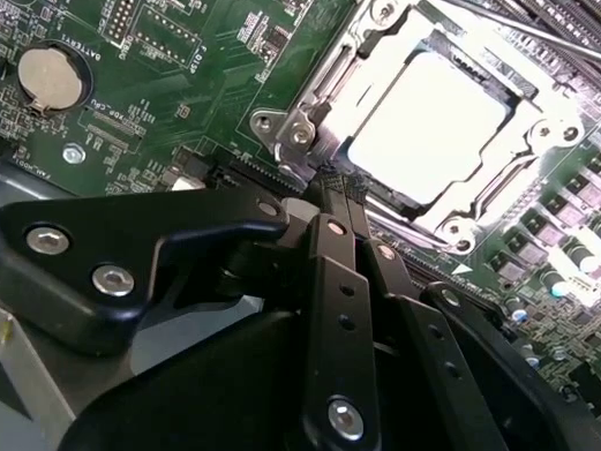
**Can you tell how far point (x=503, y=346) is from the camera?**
About 10.6 cm.

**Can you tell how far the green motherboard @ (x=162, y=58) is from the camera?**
About 14.8 cm.

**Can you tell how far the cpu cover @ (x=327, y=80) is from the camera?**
About 14.6 cm.

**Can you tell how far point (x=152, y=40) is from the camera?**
About 14.5 cm.

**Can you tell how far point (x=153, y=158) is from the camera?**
About 16.5 cm.

